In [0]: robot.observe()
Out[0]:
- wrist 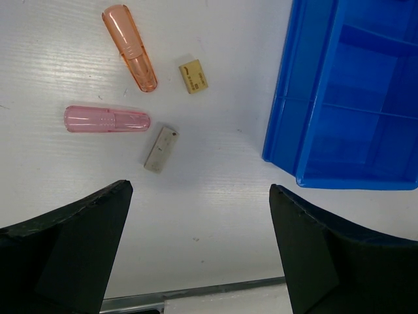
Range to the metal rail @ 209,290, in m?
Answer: 0.388
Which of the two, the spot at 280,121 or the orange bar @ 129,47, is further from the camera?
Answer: spot at 280,121
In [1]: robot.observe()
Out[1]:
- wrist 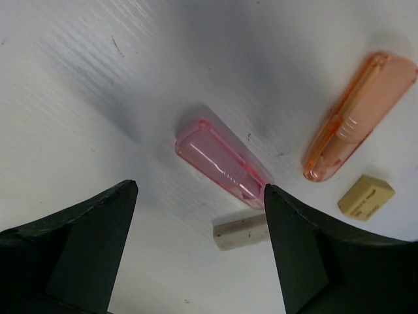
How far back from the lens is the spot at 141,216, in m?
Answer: 0.202
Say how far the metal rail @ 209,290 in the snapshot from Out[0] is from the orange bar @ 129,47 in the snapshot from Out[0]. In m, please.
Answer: 0.347
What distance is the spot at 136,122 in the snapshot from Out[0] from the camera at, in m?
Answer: 0.280
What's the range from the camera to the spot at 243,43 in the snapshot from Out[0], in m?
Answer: 0.298
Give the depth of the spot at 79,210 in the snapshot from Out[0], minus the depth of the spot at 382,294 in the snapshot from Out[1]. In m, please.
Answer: 0.046
